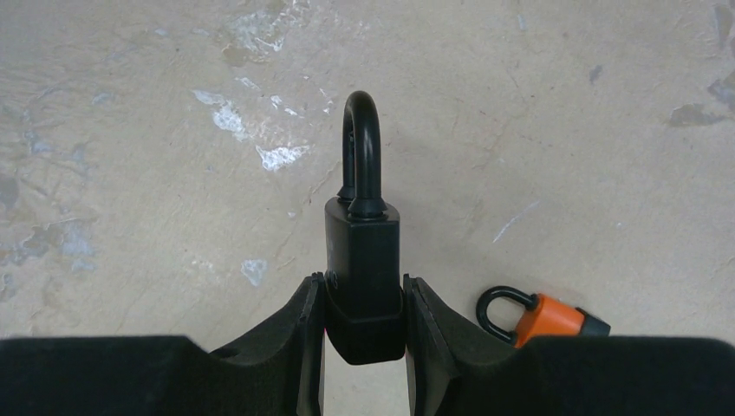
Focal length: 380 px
Prompt: Give me the range from the camera to point (x=416, y=250).
A) 340 mm
B) 230 mm
Response: B

Prompt: How much further from the camera does point (x=642, y=38) appear to be than point (x=366, y=243)?
A) 50 mm
B) 101 mm
Response: B

Prompt: Can you tell me which is farther away, point (x=121, y=91) or point (x=387, y=256)?
A) point (x=387, y=256)
B) point (x=121, y=91)
Response: B

Prompt: Which sits closer to the camera, point (x=295, y=241) or point (x=233, y=379), in this frame?
A) point (x=233, y=379)
B) point (x=295, y=241)
Response: A

Prompt: Work out how far point (x=233, y=379) is from point (x=121, y=91).
A) 233 mm
B) 369 mm
Response: A

